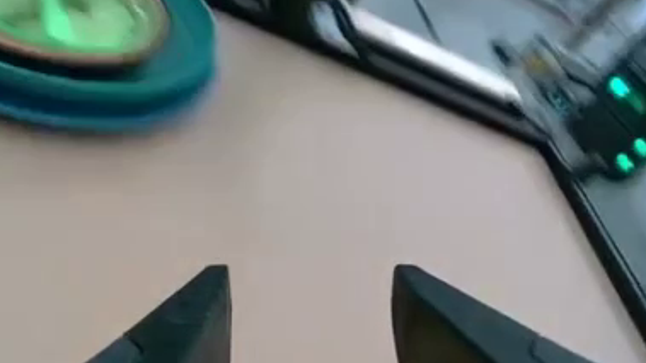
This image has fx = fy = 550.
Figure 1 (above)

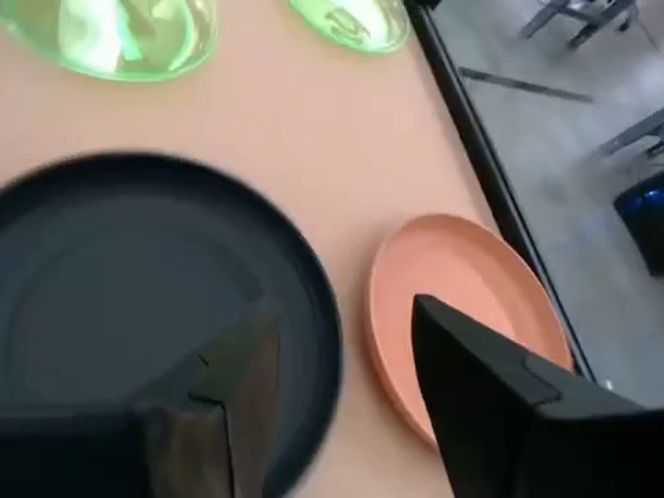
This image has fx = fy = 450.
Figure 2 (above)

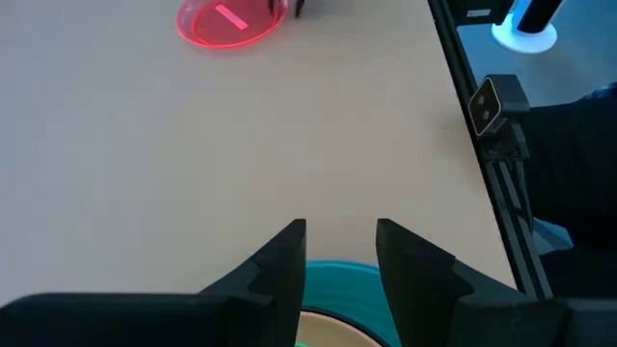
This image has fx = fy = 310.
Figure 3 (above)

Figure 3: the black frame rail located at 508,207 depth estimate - 28.8 cm
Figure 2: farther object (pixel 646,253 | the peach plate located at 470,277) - pixel 646,253
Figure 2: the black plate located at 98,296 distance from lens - 21.7 cm
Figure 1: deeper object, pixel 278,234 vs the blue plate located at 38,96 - pixel 278,234
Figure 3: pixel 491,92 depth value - 29.0 cm
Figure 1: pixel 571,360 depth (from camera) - 7.1 cm
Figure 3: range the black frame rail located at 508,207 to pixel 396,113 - 14.4 cm
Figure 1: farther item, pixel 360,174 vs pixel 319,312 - pixel 360,174
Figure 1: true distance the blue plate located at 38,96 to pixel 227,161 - 13.8 cm
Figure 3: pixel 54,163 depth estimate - 33.8 cm
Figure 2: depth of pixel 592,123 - 276.6 cm
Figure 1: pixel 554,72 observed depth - 411.5 cm
